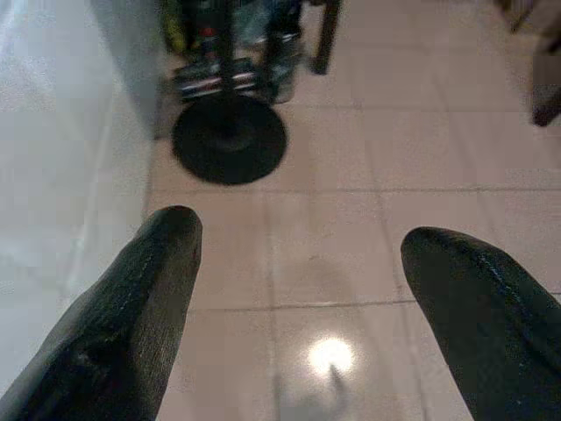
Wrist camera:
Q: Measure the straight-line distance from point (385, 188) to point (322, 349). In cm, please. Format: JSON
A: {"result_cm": 41.4}
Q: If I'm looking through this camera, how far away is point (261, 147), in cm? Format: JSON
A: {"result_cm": 87.7}
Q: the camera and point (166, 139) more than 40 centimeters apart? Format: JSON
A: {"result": true}
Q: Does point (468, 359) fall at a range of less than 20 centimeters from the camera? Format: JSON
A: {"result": true}
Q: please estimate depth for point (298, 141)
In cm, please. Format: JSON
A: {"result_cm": 92.5}
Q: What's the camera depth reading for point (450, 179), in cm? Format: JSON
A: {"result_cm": 90.9}
